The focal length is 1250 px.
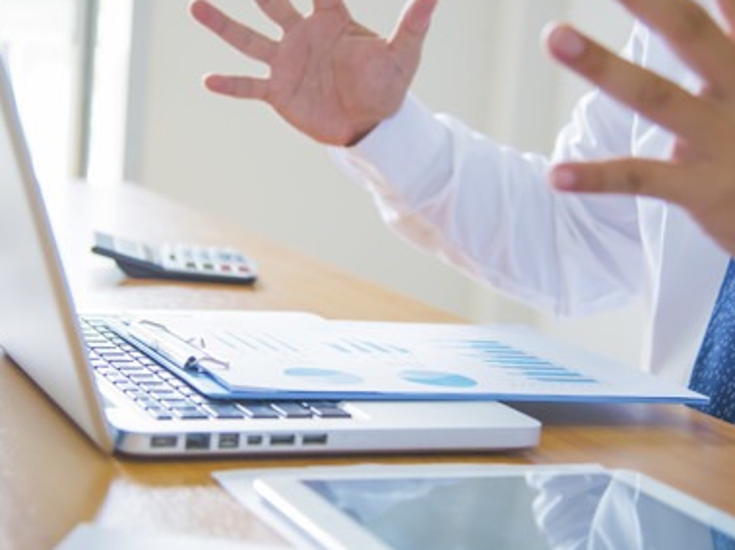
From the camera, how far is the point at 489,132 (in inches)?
129

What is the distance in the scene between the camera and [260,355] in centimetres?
78

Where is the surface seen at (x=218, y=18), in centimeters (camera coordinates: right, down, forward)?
(-15, -25, 120)

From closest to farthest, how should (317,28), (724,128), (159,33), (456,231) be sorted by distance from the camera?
(724,128) < (317,28) < (456,231) < (159,33)

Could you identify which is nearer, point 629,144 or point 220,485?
point 220,485

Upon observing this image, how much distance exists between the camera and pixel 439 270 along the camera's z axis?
334 centimetres

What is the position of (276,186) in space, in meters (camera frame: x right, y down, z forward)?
(-0.23, -0.22, 3.10)

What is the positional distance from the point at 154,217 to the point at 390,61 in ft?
1.84

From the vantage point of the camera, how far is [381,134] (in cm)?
127

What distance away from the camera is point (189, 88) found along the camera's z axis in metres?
2.95

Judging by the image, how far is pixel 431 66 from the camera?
3252 millimetres

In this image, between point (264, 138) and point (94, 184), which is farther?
point (264, 138)

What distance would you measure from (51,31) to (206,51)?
386 mm

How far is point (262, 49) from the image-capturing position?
3.87 feet

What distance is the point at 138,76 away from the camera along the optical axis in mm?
2903

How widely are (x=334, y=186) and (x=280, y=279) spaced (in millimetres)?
1903

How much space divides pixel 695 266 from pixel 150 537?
2.89ft

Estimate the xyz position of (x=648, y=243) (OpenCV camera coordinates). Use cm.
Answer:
(30, -3, 137)

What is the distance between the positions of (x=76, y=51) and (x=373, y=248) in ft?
2.97

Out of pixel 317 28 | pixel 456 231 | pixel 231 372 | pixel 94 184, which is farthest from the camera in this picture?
pixel 94 184

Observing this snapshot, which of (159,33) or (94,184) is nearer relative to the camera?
(94,184)

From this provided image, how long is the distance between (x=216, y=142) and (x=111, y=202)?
1.25 metres

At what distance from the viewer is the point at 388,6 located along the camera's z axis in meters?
3.16
